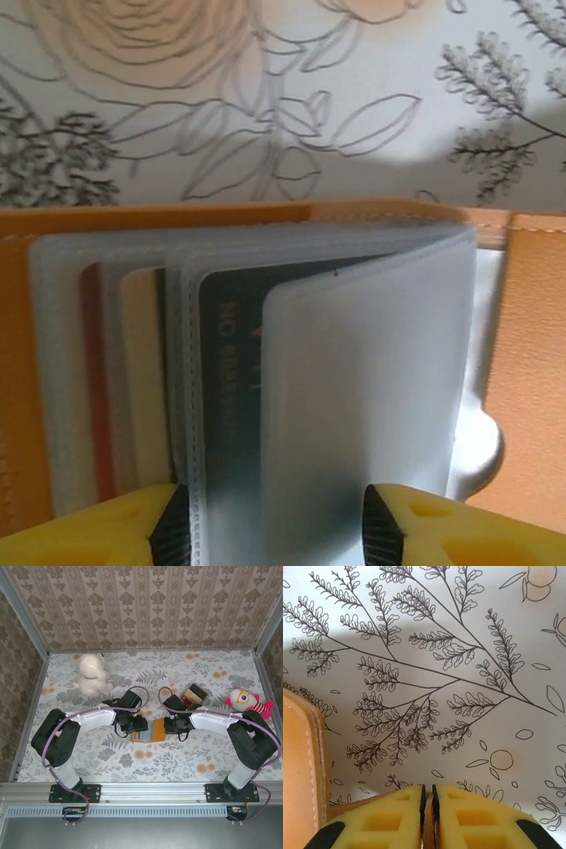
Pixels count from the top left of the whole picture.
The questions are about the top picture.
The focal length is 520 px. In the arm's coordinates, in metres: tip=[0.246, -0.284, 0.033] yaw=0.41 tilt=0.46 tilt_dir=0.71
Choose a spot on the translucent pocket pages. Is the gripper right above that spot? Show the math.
Translucent pocket pages: at (373, 397)
Going straight down, the gripper lands at: (278, 507)
Offset right in the picture ≈ 0.021 m
Offset up in the picture ≈ 0.017 m
Picture right, in the arm's axes = (cos(yaw), sin(yaw)) = (cos(0.41), sin(0.41)) = (0.917, 0.399)
Picture up, in the arm's axes = (-sin(yaw), cos(yaw)) = (-0.399, 0.917)
Move = offset right × picture right + offset up × picture up = 0.021 × (0.917, 0.399) + 0.017 × (-0.399, 0.917) = (0.012, 0.024) m
Goal = tip + move = (0.246, -0.284) + (0.012, 0.024) = (0.258, -0.260) m
Length of the move = √(0.012² + 0.024²) = 0.027 m
Lined up (within 0.02 m)? 0.027 ≥ 0.02, so no
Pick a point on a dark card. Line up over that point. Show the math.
Dark card: at (228, 381)
Going straight down, the gripper lands at: (278, 507)
Offset right in the picture ≈ -0.008 m
Offset up in the picture ≈ 0.026 m
Picture right, in the arm's axes = (cos(yaw), sin(yaw)) = (cos(0.41), sin(0.41)) = (0.917, 0.399)
Picture up, in the arm's axes = (-sin(yaw), cos(yaw)) = (-0.399, 0.917)
Move = offset right × picture right + offset up × picture up = -0.008 × (0.917, 0.399) + 0.026 × (-0.399, 0.917) = (-0.018, 0.021) m
Goal = tip + move = (0.246, -0.284) + (-0.018, 0.021) = (0.228, -0.263) m
Length of the move = √((-0.018)² + 0.021²) = 0.028 m
Lined up before moving (within 0.02 m)? 0.028 ≥ 0.02, so no
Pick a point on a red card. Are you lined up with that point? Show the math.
Red card: at (96, 397)
Going straight down, the gripper lands at: (278, 507)
Offset right in the picture ≈ -0.027 m
Offset up in the picture ≈ 0.025 m
Picture right, in the arm's axes = (cos(yaw), sin(yaw)) = (cos(0.41), sin(0.41)) = (0.917, 0.399)
Picture up, in the arm's axes = (-sin(yaw), cos(yaw)) = (-0.399, 0.917)
Move = offset right × picture right + offset up × picture up = -0.027 × (0.917, 0.399) + 0.025 × (-0.399, 0.917) = (-0.035, 0.012) m
Goal = tip + move = (0.246, -0.284) + (-0.035, 0.012) = (0.211, -0.272) m
Length of the move = √((-0.035)² + 0.012²) = 0.037 m
Lined up (within 0.02 m)? 0.037 ≥ 0.02, so no
